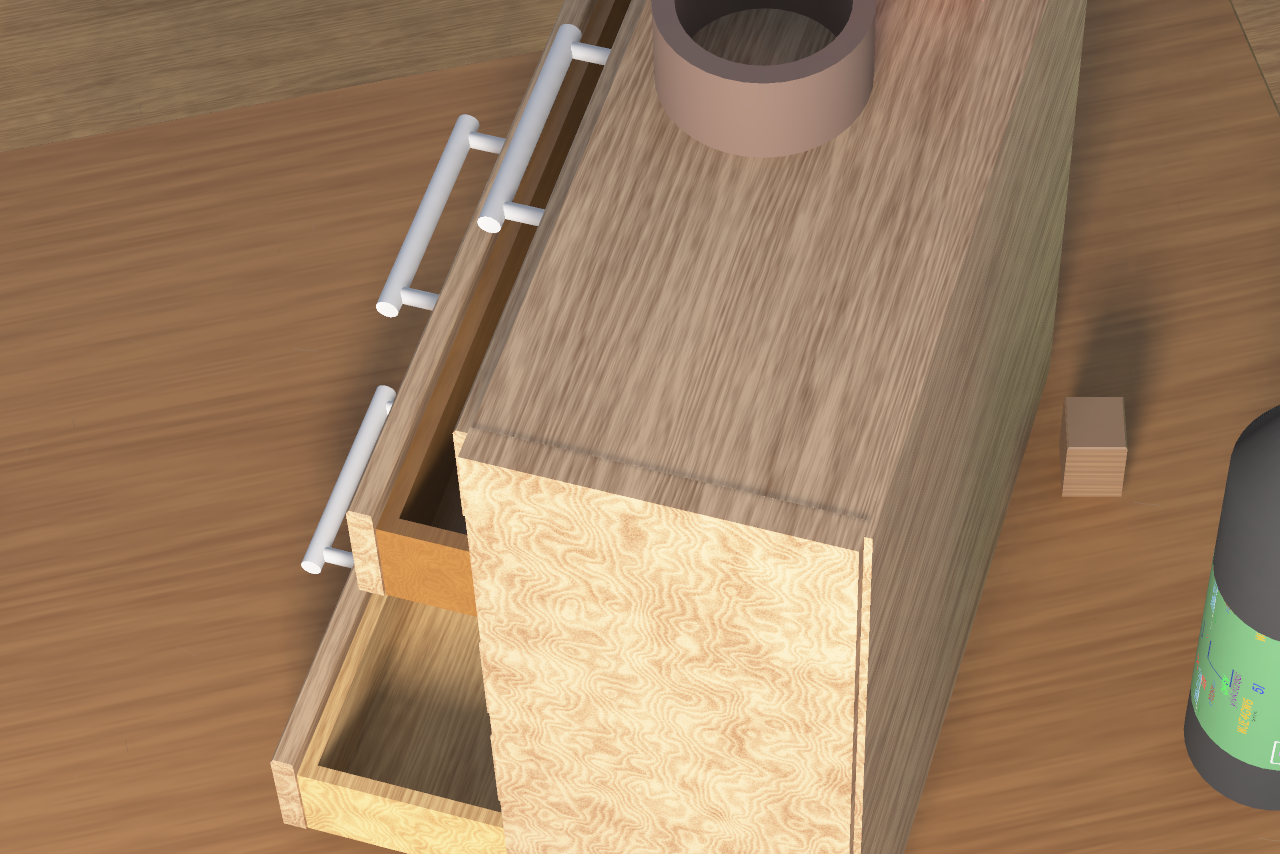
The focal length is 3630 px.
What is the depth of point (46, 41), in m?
3.173
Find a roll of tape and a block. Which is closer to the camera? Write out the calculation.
Roll of tape: at (768, 93), depth ≈ 151.9 cm
Block: at (1093, 446), depth ≈ 191.5 cm
Comparison: 151.9 < 191.5
Answer: roll of tape
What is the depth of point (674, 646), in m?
1.533
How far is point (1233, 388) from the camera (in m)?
1.991
